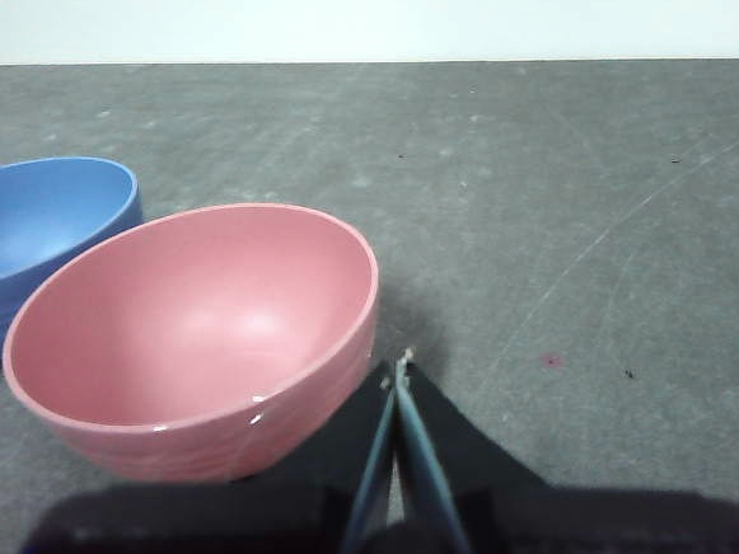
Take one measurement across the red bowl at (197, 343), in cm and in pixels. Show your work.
Physical span ≈ 13.4 cm
Edges: (4, 342), (373, 342)
Span in the image = 373 − 4 = 369 px
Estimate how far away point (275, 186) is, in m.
0.49
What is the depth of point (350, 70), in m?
0.75
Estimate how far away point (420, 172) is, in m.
0.49
